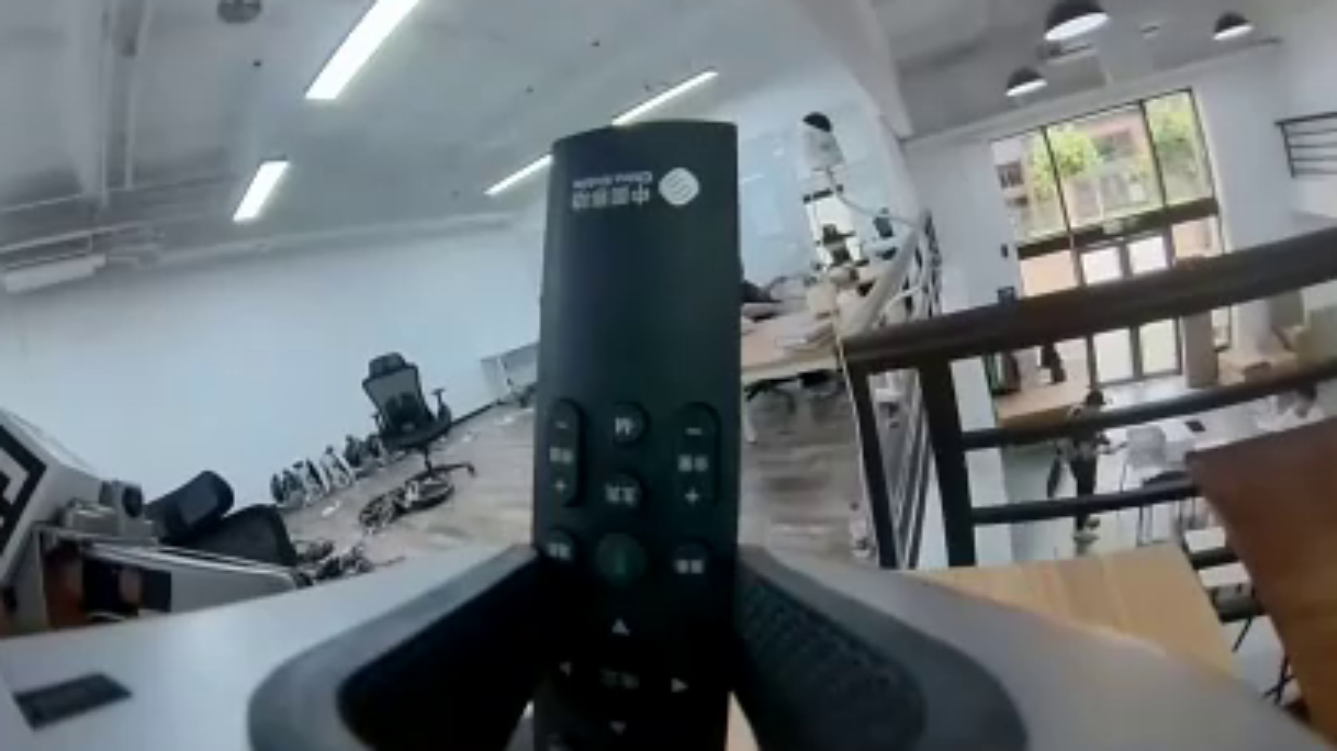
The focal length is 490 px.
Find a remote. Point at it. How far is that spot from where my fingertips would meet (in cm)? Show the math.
Where the fingertips would meet: at (610, 546), depth ~ 10.7 cm
Remote: at (643, 225), depth ~ 10.1 cm
Ahead = object depth - fingertip depth = 10.1 - 10.7 = -0.6 cm
Right of the fingertips ~ 0.8 cm
Down from the fingertips ~ -7.1 cm
Total distance = sqrt(ahead**2 + right**2 + down**2) = sqrt((-0.6)**2 + 0.8**2 + (-7.1)**2) = 7.2 cm
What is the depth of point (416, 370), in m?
4.34
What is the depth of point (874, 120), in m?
4.92
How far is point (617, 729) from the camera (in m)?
0.09
